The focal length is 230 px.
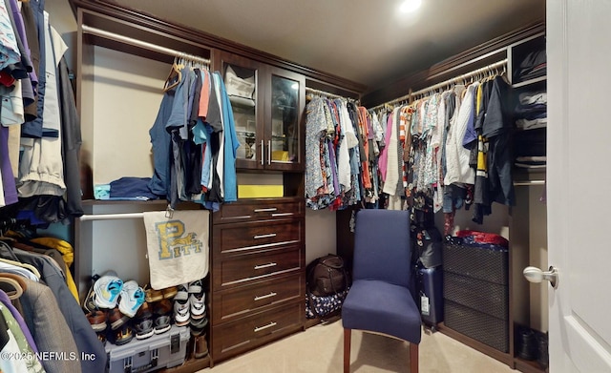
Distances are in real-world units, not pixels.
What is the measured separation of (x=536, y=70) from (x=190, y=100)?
2.19 metres

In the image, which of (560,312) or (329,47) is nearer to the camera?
(560,312)

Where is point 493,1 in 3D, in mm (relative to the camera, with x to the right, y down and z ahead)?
(1225, -1209, 1514)

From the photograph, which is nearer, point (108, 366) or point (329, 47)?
point (108, 366)

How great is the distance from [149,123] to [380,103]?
7.22 feet

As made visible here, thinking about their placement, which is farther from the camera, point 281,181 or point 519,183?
point 281,181

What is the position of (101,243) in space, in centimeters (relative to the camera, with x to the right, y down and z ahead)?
(-142, 40, 161)

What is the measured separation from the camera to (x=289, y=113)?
2.04 m

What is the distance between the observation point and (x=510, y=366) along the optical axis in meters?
1.52

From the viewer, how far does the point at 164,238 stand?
1497 millimetres

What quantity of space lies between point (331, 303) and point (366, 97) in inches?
87.2

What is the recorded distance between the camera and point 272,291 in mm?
1821

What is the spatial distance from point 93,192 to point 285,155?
132 cm

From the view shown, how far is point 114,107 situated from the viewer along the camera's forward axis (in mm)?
1646

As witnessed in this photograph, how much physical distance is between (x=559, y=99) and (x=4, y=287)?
171 centimetres

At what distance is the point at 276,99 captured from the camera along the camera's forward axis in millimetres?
1960

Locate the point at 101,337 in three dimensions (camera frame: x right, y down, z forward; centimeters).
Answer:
(-120, 89, 137)

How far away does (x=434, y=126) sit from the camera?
1.80m

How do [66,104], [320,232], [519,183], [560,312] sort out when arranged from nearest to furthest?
[560,312]
[66,104]
[519,183]
[320,232]

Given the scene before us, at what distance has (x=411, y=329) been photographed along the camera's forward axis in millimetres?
1276

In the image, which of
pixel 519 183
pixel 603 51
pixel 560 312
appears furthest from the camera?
pixel 519 183

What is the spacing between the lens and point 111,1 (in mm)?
1284

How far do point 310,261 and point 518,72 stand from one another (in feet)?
7.60
